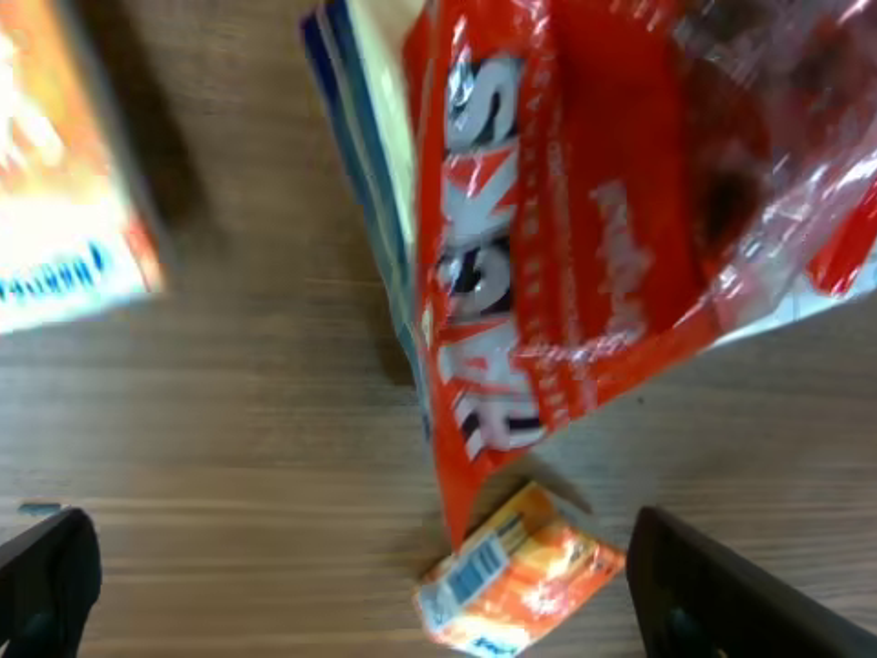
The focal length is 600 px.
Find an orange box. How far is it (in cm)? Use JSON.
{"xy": [532, 567], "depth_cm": 22.0}
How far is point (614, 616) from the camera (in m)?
0.303
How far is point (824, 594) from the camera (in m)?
0.337
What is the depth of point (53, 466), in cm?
19.0
